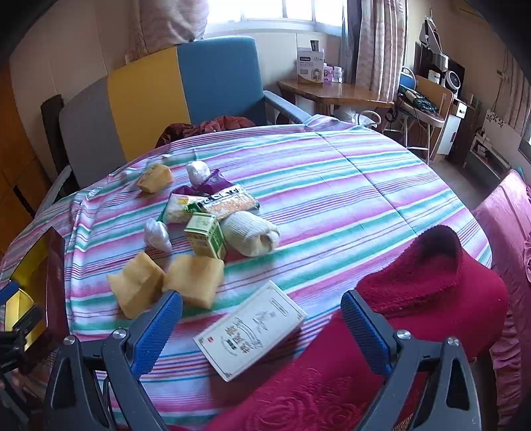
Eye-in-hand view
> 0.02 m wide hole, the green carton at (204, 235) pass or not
no
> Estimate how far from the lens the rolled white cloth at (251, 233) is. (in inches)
About 9.9 in.
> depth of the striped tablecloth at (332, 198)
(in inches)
Roughly 13.5 in from the viewpoint.
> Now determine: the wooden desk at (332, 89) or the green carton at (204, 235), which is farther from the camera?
Looks like the wooden desk.
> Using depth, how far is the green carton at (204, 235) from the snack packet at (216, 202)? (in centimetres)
approx 8.2 cm
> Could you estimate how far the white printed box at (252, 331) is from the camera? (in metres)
The white printed box at (252, 331) sits about 0.164 m away.
